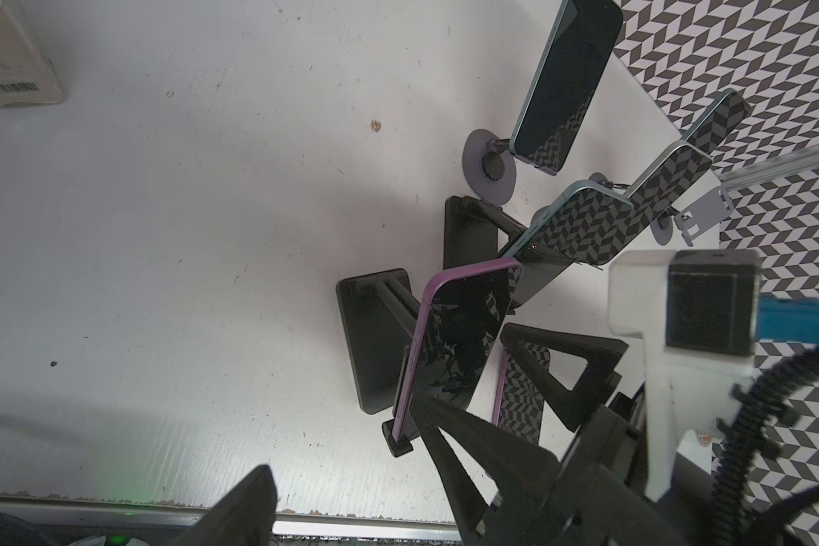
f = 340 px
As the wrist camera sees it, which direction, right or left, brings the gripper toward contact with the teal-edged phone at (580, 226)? right
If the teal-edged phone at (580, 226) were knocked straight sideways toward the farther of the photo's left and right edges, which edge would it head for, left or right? left
